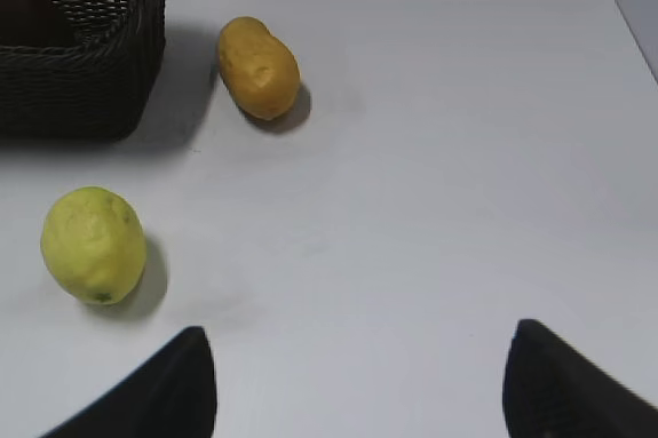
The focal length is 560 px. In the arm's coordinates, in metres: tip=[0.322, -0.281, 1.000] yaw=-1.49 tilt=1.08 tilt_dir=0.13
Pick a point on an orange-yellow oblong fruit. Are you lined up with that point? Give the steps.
Orange-yellow oblong fruit: at (260, 65)
Spot straight below the gripper: below the picture
Gap right in the picture ≈ -0.097 m
Gap up in the picture ≈ 0.366 m
Picture right, in the arm's axes = (cos(yaw), sin(yaw)) = (cos(-1.49), sin(-1.49)) = (0.081, -0.997)
Picture up, in the arm's axes = (-sin(yaw), cos(yaw)) = (0.997, 0.081)
Move = gap right * picture right + gap up * picture up = -0.097 * (0.081, -0.997) + 0.366 * (0.997, 0.081) = (0.357, 0.126) m
Target = tip + move = (0.322, -0.281) + (0.357, 0.126) = (0.679, -0.155) m
Distance to move = sqrt(0.357^2 + 0.126^2) = 0.379 m
Lined up (within 0.02 m)? 0.379 >= 0.02, so no
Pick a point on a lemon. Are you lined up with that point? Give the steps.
Lemon: at (94, 245)
Spot straight below the gripper: below the picture
Gap right in the picture ≈ -0.185 m
Gap up in the picture ≈ 0.174 m
Picture right, in the arm's axes = (cos(yaw), sin(yaw)) = (cos(-1.49), sin(-1.49)) = (0.081, -0.997)
Picture up, in the arm's axes = (-sin(yaw), cos(yaw)) = (0.997, 0.081)
Move = gap right * picture right + gap up * picture up = -0.185 * (0.081, -0.997) + 0.174 * (0.997, 0.081) = (0.158, 0.199) m
Target = tip + move = (0.322, -0.281) + (0.158, 0.199) = (0.480, -0.082) m
Distance to move = sqrt(0.158^2 + 0.199^2) = 0.254 m
Lined up (within 0.02 m)? 0.254 >= 0.02, so no
